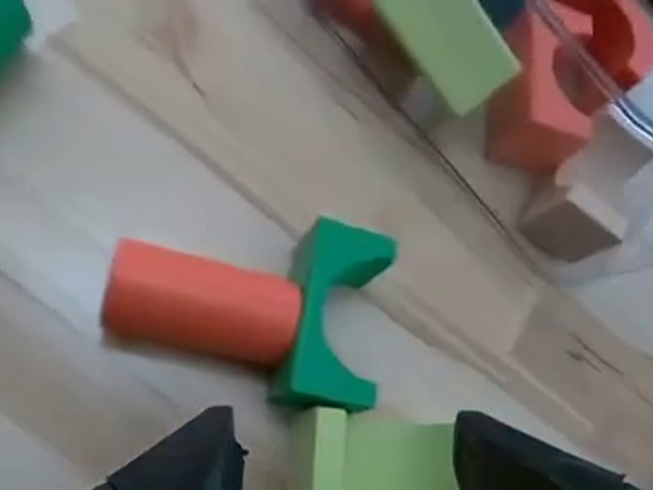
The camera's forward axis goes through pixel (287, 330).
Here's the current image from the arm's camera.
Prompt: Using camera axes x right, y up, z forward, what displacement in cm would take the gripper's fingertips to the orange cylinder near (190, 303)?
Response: (-4.3, 2.7, 7.2)

